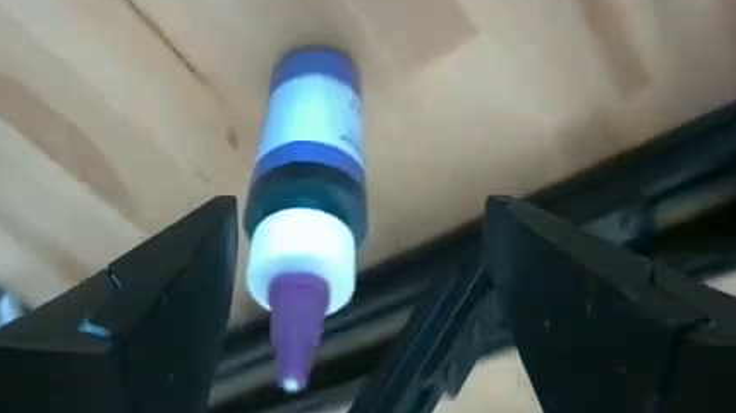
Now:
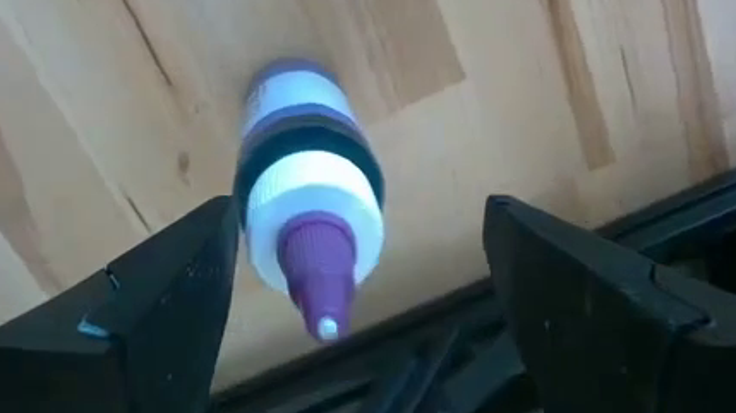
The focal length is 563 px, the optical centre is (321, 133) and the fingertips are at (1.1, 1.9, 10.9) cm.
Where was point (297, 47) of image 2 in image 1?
[308, 32]
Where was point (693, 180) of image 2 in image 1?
out of view
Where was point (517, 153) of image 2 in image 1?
[540, 91]
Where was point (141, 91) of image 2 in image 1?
[182, 90]
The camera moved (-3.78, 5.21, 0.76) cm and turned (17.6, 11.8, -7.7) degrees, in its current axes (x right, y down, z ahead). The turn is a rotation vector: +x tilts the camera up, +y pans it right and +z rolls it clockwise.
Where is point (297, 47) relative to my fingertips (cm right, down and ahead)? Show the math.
In image 1: (308, 32)
Lens distortion: small
With the camera's turn undone = (308, 32) rotated by (-17.6, -11.8, 7.7) degrees = (192, 197)
Disparity in y = 197 - 47 = 150 px
Pixels from centre = 197 - 133 = 64 px
Depth = (focal length * move down - pixels from centre * move ahead) / disparity = (563 * 5.21 - 64 * 0.76) / 150 = (2933.23 - 48.64) / 150 = 2884.59 / 150 = 19.2 cm
Right of the camera = (x - centre x) * depth / focal length = (297 - 321) * 19.2 / 563 = -0.8 cm
Down from the camera = (y - centre y) * depth / focal length = (47 - 133) * 19.2 / 563 = -2.9 cm
Offset = (right, down, depth) - fingertips = (-0.8, -2.9, 19.2) - (1.1, 1.9, 10.9) = (-1.9, -4.8, 8.3) cm
Between the fingers? no
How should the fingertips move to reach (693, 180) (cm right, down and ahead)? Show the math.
In image 1: out of view, so can't triangulate
Estimated depth: about 22.4 cm
Right of the camera: about 15.0 cm
Down from the camera: about 1.9 cm
Offset = (right, down, depth) - fingertips = (15.0, 1.9, 22.4) - (1.1, 1.9, 10.9) = (13.9, 0.0, 11.5) cm
Between the fingers? no
